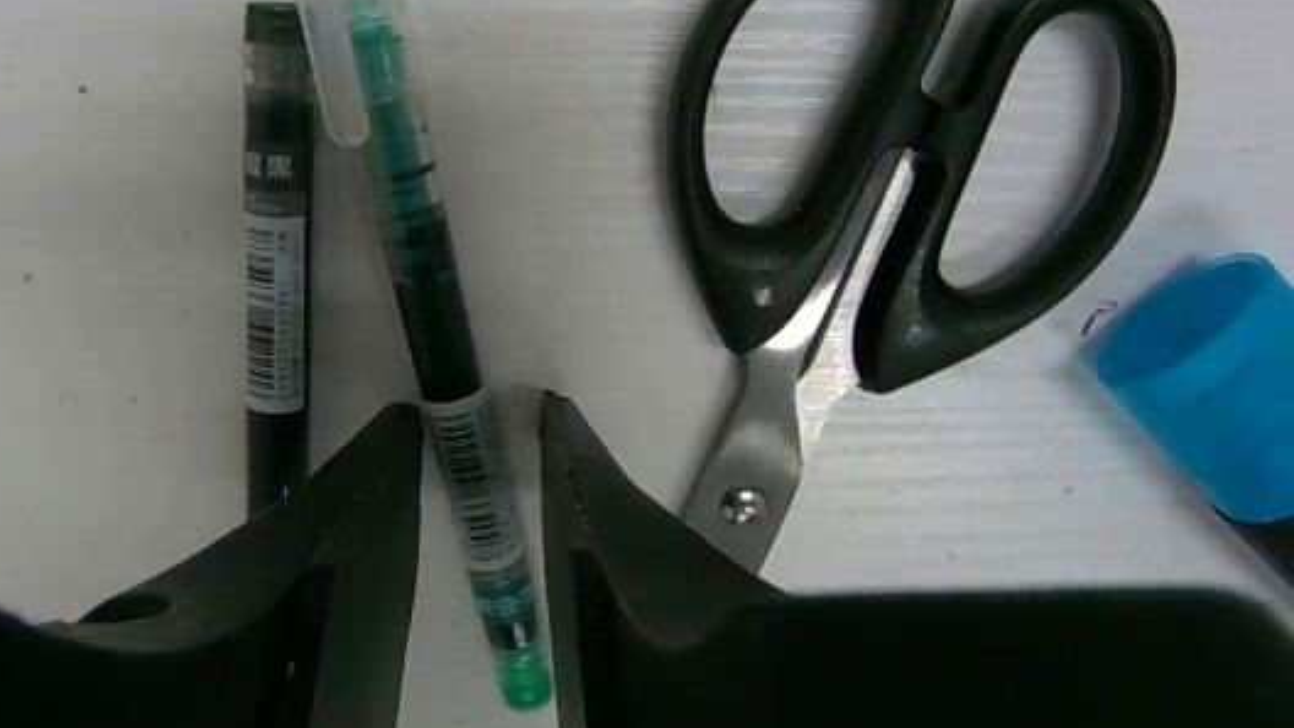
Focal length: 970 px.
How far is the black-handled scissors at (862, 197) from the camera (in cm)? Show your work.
Physical span ≈ 6.2 cm
Opposite edges: (701, 16), (991, 341)
Span in pixels = √((991 - 701)² + (341 - 16)²) = 436 px
Depth = focal length × physical span / span in pixels = 970 × 6.2 / 436 = 13.8 cm
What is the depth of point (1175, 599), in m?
0.034
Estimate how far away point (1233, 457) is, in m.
0.135
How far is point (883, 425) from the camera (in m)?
0.149
